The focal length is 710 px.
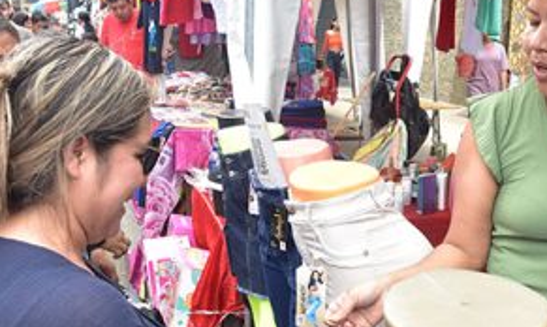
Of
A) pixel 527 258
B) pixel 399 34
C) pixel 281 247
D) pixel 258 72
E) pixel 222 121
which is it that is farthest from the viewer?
pixel 399 34

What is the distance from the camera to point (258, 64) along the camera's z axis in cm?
283

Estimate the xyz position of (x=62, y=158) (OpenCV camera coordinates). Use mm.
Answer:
(-325, -4, 1150)

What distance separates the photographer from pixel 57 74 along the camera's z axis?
1.17 metres

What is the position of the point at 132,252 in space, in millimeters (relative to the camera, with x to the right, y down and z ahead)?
(-977, 632, 5044)

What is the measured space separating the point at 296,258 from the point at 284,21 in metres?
1.13

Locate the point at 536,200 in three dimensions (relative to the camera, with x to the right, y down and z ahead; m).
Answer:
(0.56, 0.08, 1.46)

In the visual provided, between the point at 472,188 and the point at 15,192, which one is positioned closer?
the point at 15,192

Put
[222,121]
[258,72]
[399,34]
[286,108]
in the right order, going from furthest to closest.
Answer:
[399,34]
[286,108]
[222,121]
[258,72]

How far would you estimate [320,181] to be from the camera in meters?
1.71

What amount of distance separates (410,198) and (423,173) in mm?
141

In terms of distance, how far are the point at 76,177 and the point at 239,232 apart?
170 cm

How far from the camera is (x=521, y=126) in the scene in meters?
1.54

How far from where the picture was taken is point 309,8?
7339 millimetres

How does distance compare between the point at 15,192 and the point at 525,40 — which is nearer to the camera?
the point at 15,192

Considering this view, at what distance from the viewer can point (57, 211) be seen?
117 cm

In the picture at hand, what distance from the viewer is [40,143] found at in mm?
1133

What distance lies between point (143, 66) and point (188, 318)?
5110 millimetres

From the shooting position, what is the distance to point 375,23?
618 centimetres

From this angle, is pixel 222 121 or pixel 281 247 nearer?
pixel 281 247

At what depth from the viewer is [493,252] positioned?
5.15 feet

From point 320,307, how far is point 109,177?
0.70 meters

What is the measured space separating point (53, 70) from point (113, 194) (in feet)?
0.70
